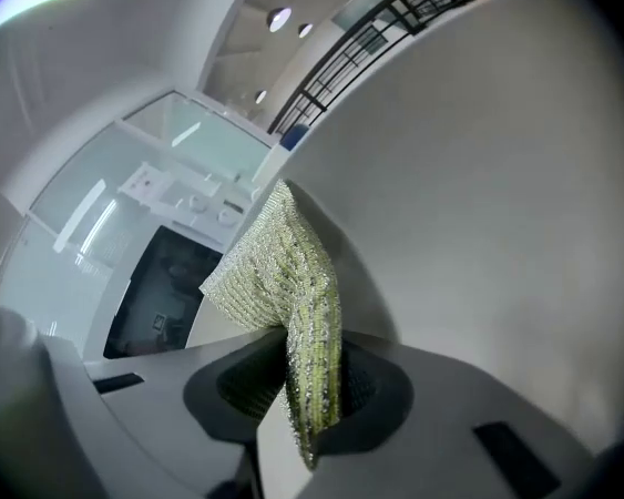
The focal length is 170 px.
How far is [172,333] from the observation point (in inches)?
8.64

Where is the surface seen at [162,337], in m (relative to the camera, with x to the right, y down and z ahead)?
(-0.249, 0.153, 0.205)

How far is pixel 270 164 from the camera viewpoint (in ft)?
0.791

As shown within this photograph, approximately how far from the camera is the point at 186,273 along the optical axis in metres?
0.273

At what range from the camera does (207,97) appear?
1.452 meters

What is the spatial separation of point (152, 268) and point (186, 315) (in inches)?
4.22

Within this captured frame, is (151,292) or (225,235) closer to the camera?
(151,292)

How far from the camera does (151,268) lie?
0.230 meters

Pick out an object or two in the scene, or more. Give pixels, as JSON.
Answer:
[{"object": "yellow-green glittery scrubber", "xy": [280, 274]}]

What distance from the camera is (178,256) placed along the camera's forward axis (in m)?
0.273

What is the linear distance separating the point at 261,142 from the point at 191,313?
2.227 m

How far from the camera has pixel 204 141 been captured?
1.377 meters

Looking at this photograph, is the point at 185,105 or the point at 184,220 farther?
the point at 185,105

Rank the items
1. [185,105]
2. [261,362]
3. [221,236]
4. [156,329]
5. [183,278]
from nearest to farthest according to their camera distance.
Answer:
1. [261,362]
2. [156,329]
3. [183,278]
4. [221,236]
5. [185,105]

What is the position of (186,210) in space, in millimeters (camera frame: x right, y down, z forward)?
(-263, -82, 295)

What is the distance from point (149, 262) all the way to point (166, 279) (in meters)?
0.048

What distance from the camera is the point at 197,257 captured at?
29.8cm

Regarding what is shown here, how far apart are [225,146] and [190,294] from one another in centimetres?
188.6
